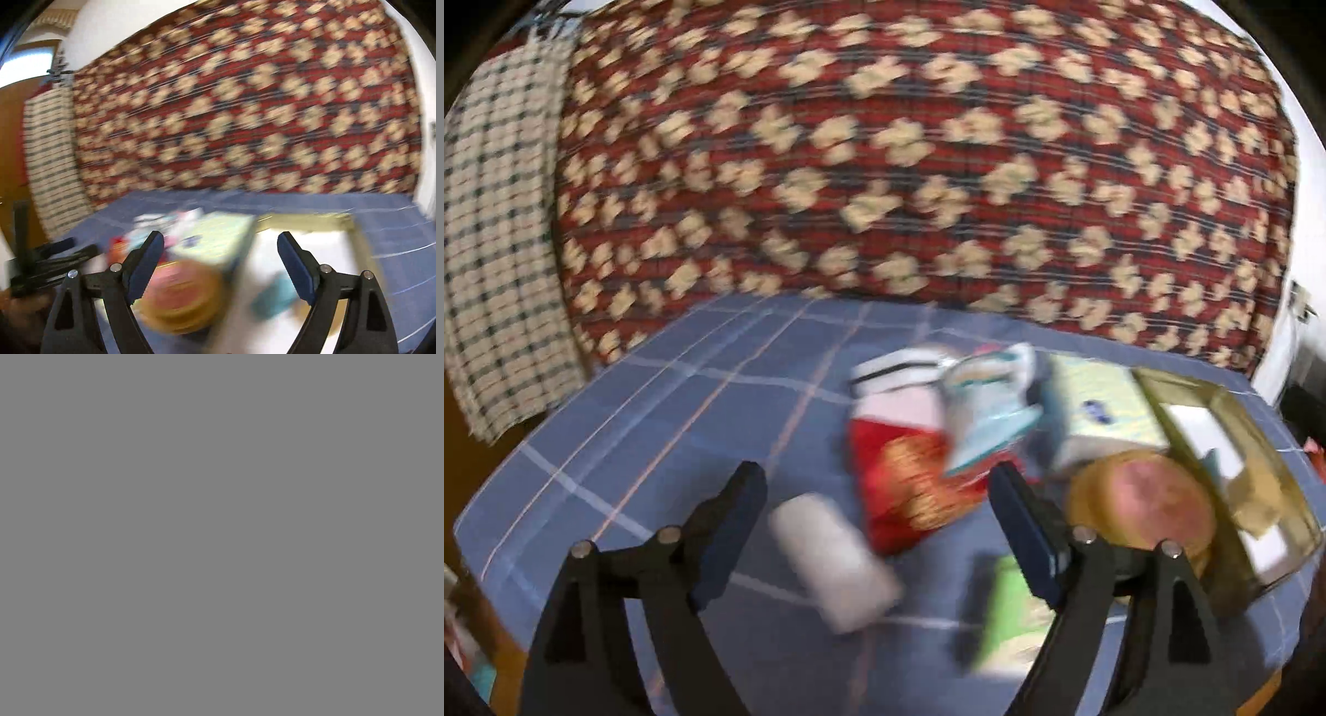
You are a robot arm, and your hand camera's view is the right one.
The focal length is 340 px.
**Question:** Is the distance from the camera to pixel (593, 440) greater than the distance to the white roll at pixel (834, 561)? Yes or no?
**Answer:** yes

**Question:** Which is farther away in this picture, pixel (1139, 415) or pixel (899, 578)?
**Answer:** pixel (1139, 415)

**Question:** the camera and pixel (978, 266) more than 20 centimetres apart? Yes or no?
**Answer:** yes

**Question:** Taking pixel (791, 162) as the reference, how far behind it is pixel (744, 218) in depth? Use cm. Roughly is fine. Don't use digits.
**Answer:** six centimetres

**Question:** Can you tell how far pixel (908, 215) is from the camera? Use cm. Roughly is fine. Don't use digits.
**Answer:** forty-four centimetres

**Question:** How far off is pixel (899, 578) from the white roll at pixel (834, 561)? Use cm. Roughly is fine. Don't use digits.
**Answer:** four centimetres

